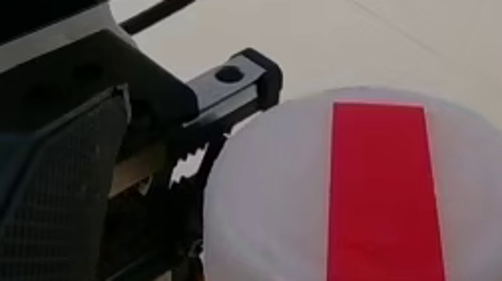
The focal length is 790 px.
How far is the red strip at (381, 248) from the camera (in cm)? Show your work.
Real size: about 1.2 cm
Edge pixels: (329, 247), (441, 251)
Size in pixels = sqrt((441 - 329)^2 + (251 - 247)^2) = 112 px
Distance from the camera = focal length * real size / size in pixels = 790 * 1.2 / 112 = 8.5 cm
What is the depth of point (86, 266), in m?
0.087
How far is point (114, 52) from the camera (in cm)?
17.3
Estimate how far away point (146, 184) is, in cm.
16.4
